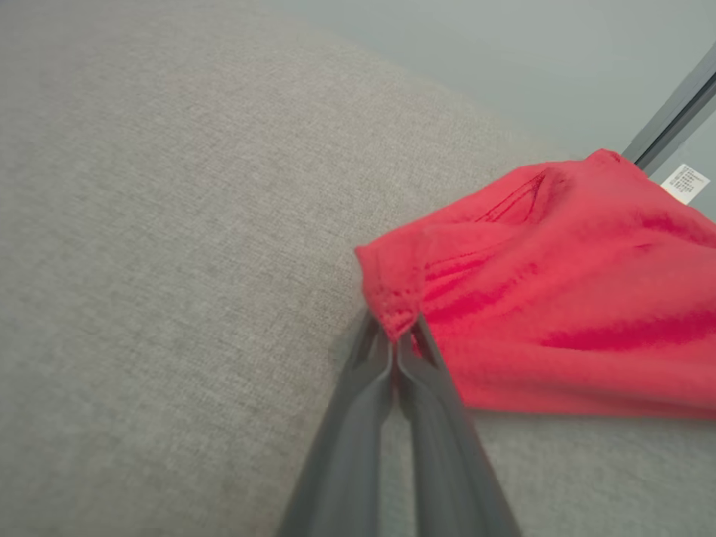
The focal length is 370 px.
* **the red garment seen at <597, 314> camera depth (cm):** 13.2
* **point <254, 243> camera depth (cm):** 14.3
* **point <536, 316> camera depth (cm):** 13.0
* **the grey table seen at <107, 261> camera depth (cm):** 12.7
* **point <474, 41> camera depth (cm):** 55.5
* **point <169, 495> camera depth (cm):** 9.3
